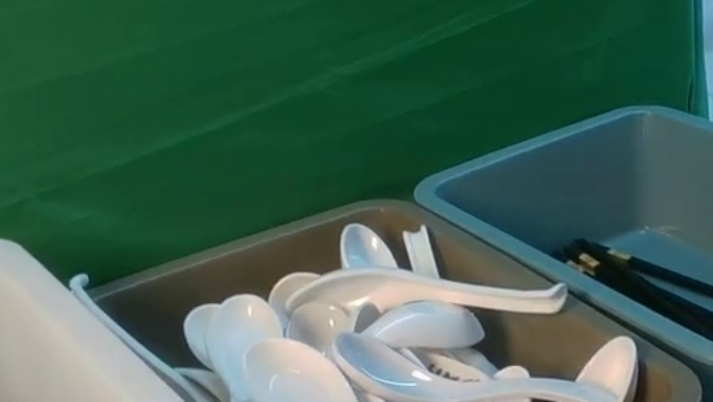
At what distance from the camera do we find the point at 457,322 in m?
0.65

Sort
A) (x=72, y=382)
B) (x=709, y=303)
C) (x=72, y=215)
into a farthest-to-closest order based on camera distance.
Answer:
(x=709, y=303) → (x=72, y=215) → (x=72, y=382)

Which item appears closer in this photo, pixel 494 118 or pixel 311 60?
pixel 311 60

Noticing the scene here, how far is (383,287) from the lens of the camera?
0.68 metres

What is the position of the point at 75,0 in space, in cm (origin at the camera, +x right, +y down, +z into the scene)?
(-14.3, -10.3, 65.7)

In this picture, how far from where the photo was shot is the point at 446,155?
32.75 inches

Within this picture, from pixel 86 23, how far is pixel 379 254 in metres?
0.21

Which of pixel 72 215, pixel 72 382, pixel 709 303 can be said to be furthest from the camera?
pixel 709 303

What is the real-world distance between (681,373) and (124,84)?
338 millimetres

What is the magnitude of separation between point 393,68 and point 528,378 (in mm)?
257

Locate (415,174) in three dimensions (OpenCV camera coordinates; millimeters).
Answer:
(40, -18, 822)

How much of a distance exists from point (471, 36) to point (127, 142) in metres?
0.24

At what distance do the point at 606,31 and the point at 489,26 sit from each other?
0.11 metres

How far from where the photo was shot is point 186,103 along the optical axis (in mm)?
710

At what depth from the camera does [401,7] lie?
770mm

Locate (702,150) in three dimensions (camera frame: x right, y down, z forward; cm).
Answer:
(25.0, -3.8, 85.4)

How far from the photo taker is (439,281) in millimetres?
673

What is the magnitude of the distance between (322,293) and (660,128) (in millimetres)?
333

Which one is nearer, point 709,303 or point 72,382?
point 72,382

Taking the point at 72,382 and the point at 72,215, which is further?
the point at 72,215

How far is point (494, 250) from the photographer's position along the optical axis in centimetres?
71.4

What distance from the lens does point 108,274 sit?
72.0cm

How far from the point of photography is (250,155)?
2.445 ft
